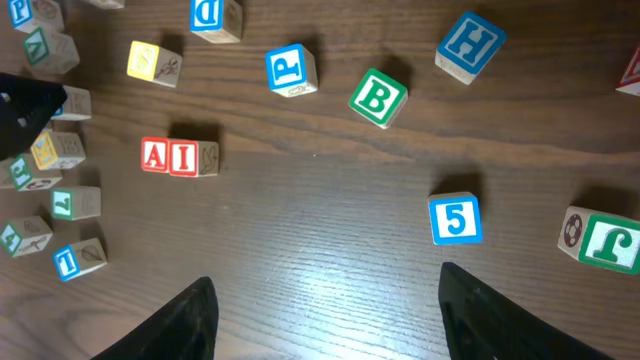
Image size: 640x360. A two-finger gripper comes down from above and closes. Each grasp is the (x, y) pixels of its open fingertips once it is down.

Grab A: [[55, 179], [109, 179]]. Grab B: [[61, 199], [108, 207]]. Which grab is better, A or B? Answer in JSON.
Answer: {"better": "B", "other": "slips"}

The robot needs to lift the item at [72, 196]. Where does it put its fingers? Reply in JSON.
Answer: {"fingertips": [[68, 183], [97, 225]]}

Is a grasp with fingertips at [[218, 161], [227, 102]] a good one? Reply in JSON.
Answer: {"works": false, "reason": "finger_hits_object"}

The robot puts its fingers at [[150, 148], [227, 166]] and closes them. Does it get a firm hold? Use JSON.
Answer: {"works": true}

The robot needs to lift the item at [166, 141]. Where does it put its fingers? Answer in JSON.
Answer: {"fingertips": [[186, 184], [188, 128]]}

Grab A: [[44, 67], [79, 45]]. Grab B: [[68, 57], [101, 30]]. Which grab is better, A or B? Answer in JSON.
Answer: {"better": "A", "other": "finger_hits_object"}

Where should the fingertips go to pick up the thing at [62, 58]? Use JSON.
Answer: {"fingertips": [[47, 75], [74, 31]]}

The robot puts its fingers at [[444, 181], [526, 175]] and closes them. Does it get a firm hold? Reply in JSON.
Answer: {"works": false, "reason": "finger_hits_object"}

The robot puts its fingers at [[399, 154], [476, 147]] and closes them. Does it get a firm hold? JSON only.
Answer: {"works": false, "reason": "misses"}

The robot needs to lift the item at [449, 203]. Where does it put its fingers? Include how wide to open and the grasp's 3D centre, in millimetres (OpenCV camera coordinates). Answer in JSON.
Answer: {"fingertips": [[414, 218], [491, 210]], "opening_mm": 52, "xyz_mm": [97, 26, 232]}

